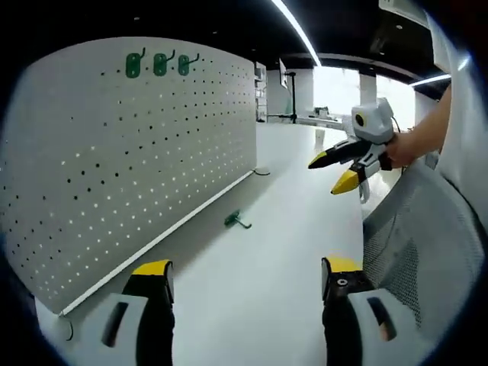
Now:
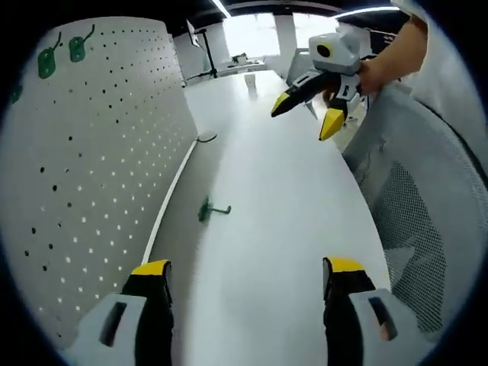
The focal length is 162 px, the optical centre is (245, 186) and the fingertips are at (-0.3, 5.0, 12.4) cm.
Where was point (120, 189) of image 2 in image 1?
[170, 180]
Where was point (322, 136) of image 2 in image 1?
[333, 191]
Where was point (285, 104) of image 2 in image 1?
[322, 160]
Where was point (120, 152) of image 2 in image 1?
[181, 154]
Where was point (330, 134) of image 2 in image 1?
[342, 191]
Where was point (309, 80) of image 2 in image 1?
[347, 145]
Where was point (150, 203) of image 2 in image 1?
[187, 202]
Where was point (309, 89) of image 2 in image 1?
[347, 153]
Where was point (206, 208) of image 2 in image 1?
[234, 218]
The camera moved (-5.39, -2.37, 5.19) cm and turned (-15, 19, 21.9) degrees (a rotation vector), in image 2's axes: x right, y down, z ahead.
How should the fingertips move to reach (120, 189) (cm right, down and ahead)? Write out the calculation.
Same point in image 1: (170, 180)
Lens distortion: too large to triangulate
Depth ≈ 17.3 cm
Right of the camera ≈ -17.2 cm
Down from the camera ≈ 0.4 cm
Offset = (right, down, depth) - fingertips = (-17.2, 0.4, 17.3) - (-0.3, 5.0, 12.4) = (-16.9, -4.6, 4.9) cm
Would the fingertips close on that exact spot? no
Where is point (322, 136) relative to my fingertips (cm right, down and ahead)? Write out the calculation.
Same point in image 1: (333, 191)
Lens distortion: noticeable, but triangulation still works here
Corrected for the turn = (333, 191) rotated by (15, -19, -21.9) degrees = (264, 129)
Shift in x = 264 - 322 = -58 px
Pixels from centre = 264 - 245 = 19 px
Depth = (focal length * move right - pixels from centre * move ahead) / shift = (162 * (-5.39) - 19 * 5.19) / (-58) = (-873.18 - 98.61) / (-58) = -971.79 / (-58) = 16.8 cm
Right of the camera ≈ 9.0 cm
Down from the camera ≈ -5.8 cm
Offset = (right, down, depth) - fingertips = (9.0, -5.8, 16.8) - (-0.3, 5.0, 12.4) = (9.3, -10.8, 4.4) cm
Would the fingertips close on that exact spot? no
